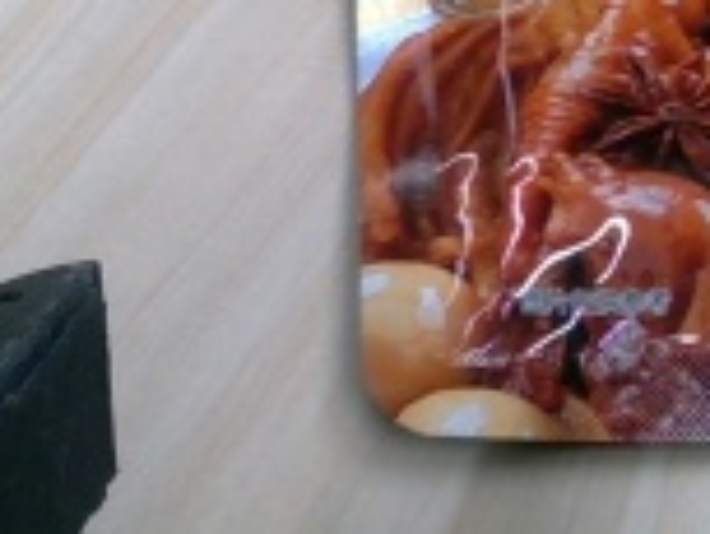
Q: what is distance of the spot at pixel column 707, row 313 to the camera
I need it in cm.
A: Approximately 15.6 cm
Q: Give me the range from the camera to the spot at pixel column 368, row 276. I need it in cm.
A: Approximately 15.8 cm
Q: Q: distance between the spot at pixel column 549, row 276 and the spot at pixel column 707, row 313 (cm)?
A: Approximately 2.6 cm
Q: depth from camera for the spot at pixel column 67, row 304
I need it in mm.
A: Approximately 81 mm
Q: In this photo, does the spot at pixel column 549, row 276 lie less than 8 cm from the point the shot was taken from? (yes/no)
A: No
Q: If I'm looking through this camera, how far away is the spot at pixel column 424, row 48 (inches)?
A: Approximately 7.2 in
